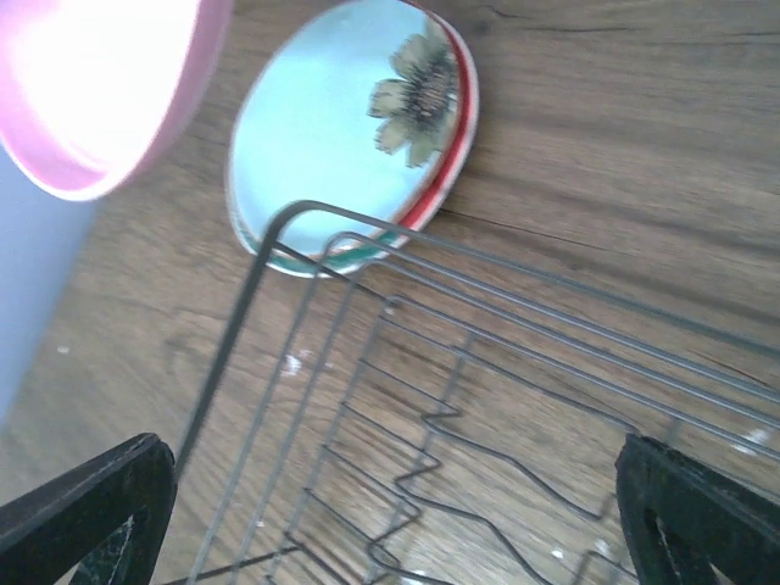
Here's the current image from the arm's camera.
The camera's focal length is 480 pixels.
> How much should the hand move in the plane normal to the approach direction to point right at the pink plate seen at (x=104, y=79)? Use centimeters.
left: 13.8cm; up: 6.8cm
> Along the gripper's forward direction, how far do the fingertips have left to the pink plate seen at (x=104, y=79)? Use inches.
6.7in
